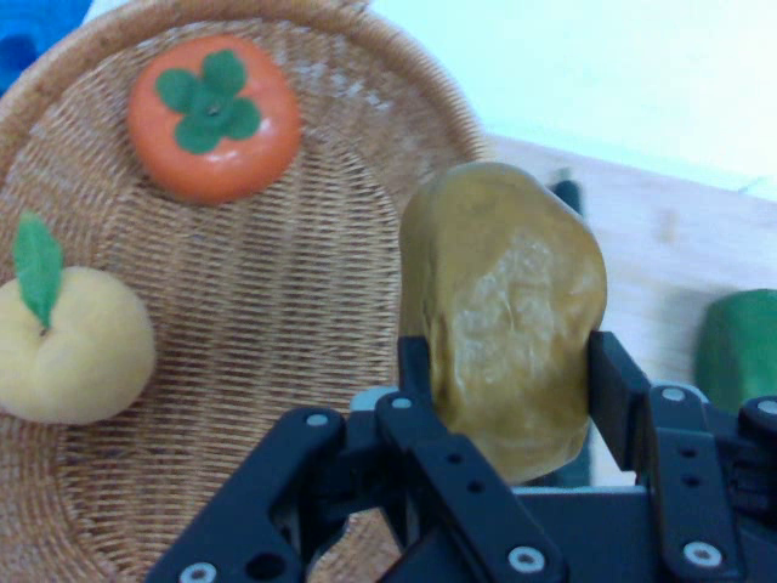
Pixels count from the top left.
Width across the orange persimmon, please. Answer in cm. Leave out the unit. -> 8.7
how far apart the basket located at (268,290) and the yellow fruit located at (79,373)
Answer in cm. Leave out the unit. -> 11.3
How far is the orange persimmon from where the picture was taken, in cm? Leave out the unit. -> 38.1
